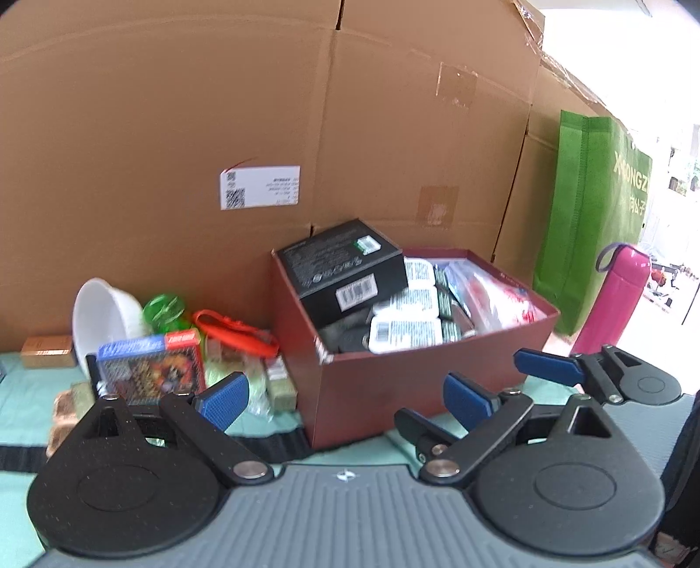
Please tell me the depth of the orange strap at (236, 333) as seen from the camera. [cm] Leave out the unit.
31.0
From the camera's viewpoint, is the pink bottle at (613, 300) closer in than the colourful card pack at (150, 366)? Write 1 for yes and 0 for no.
0
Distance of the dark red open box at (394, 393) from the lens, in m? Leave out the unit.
0.249
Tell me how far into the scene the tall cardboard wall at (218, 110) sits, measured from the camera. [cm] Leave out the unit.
24.5
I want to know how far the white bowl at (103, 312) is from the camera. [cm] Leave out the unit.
26.8
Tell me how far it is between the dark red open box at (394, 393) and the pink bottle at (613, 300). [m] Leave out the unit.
0.335
